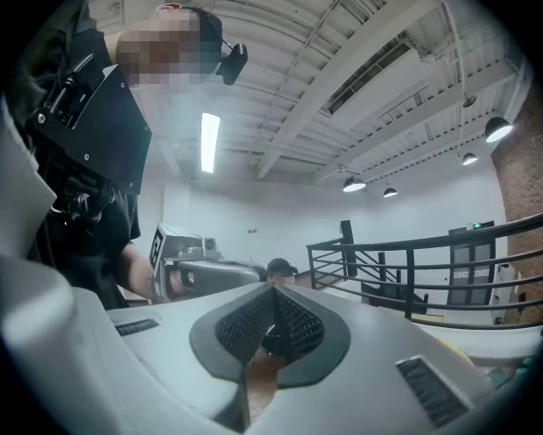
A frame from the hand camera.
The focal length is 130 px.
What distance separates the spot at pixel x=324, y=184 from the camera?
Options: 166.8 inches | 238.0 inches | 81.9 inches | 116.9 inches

238.0 inches

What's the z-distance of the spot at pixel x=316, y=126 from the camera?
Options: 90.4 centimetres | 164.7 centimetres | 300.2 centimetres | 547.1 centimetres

300.2 centimetres

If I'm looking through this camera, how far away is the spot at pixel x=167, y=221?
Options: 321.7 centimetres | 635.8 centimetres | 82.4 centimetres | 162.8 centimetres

321.7 centimetres

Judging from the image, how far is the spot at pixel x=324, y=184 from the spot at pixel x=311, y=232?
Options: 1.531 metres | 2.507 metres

2.507 metres

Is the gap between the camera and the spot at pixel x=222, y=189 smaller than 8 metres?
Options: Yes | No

Yes

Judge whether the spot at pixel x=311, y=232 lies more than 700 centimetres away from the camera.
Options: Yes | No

No

